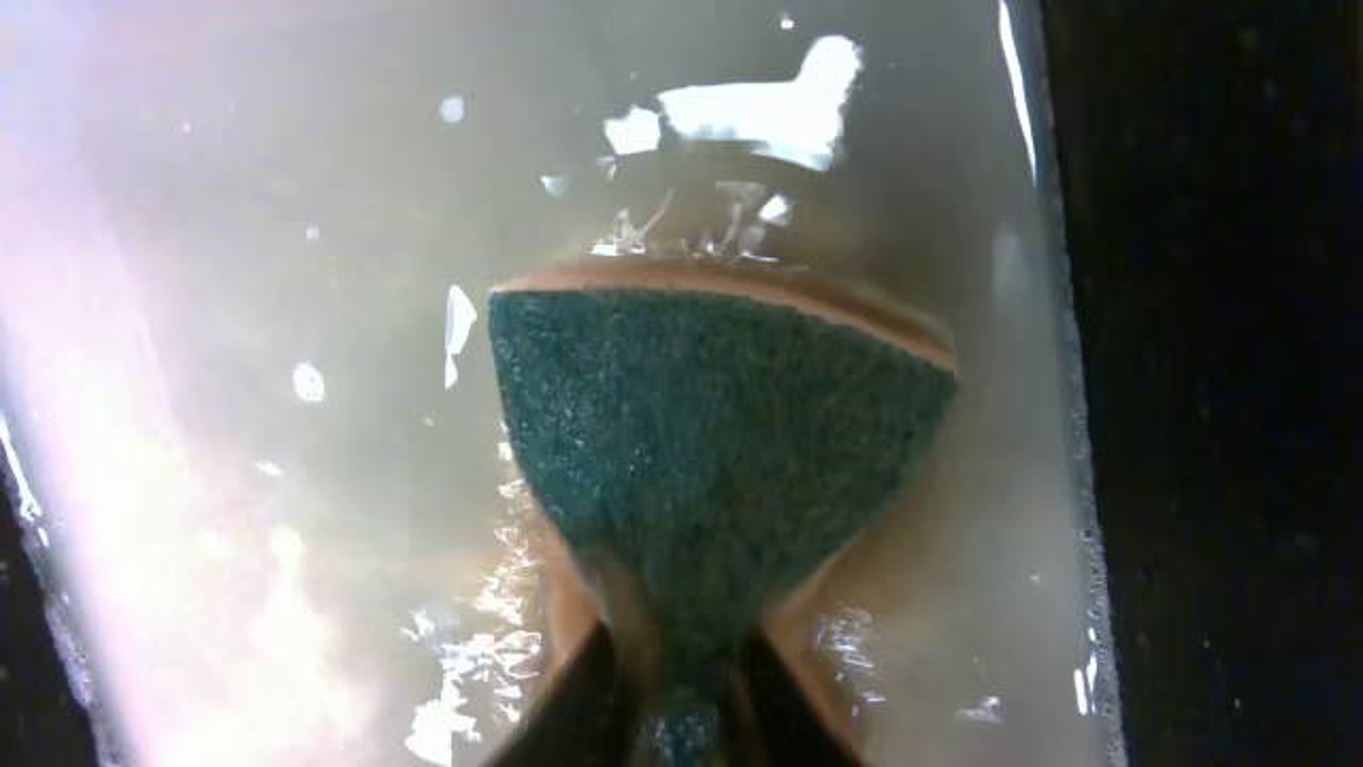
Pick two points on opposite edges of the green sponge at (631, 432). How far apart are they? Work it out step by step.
Physical span ≈ 5.1 cm
Edge pixels: (491, 334), (818, 565)
Span in pixels = √((818 - 491)² + (565 - 334)²) = 400 px
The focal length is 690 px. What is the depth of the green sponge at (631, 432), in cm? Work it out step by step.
Depth = focal length · physical span / span in pixels = 690 · 5.1 / 400 = 8.8 cm
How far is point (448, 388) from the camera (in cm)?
10.6
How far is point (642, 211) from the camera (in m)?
0.10
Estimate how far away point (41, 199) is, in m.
0.10
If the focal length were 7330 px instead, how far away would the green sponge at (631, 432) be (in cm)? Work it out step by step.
Depth = focal length · physical span / span in pixels = 7330 · 5.1 / 400 = 93.5 cm
